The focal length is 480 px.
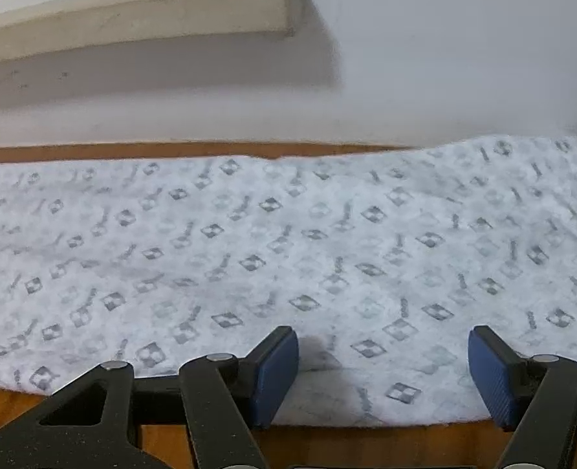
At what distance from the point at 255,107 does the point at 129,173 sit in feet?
0.31

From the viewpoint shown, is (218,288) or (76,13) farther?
(76,13)

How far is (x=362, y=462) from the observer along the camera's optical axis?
0.477ft

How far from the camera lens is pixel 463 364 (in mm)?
163

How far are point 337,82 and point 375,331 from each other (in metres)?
0.18

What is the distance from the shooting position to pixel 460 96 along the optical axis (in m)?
0.29

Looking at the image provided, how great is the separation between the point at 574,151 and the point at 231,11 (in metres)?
0.23

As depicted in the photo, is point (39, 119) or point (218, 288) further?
point (39, 119)

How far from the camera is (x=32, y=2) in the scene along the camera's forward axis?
0.40 metres

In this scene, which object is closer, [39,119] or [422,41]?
[422,41]

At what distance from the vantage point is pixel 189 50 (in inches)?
12.22

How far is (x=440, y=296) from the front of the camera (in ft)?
0.61

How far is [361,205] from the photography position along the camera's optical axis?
239 mm

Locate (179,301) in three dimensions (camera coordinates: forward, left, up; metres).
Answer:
(0.201, 0.047, -0.028)

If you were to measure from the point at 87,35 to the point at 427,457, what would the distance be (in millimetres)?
300

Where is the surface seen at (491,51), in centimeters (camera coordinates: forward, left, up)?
(26.7, -12.3, 11.5)

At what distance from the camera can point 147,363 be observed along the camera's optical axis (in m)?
0.17

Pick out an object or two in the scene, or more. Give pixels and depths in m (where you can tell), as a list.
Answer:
- patterned white pants (257,255): 0.221 m
- window sill (115,19)
